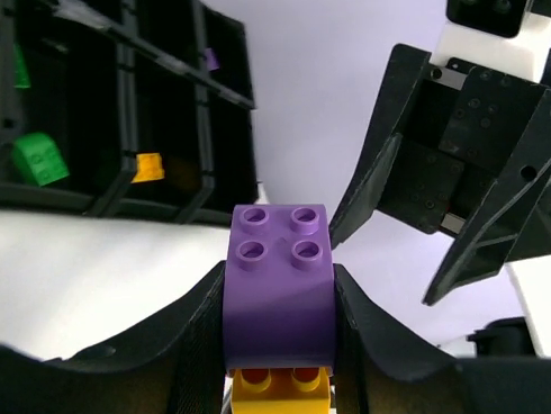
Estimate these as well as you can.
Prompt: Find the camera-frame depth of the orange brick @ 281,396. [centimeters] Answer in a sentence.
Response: The distance between the lens and the orange brick @ 281,396 is 13.5 centimeters.

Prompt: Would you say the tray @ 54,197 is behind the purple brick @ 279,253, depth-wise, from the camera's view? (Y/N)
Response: Y

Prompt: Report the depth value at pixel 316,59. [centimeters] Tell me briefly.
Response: The z-distance from the camera to pixel 316,59 is 70.8 centimeters.

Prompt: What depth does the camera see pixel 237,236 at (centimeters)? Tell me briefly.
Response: Pixel 237,236 sits 14.4 centimeters from the camera.

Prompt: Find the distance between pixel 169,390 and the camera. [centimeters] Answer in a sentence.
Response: From where the picture was taken, pixel 169,390 is about 7.2 centimeters away.

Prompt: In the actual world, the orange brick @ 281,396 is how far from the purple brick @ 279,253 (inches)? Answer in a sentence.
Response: The 3D distance between the orange brick @ 281,396 and the purple brick @ 279,253 comes to 1.8 inches.

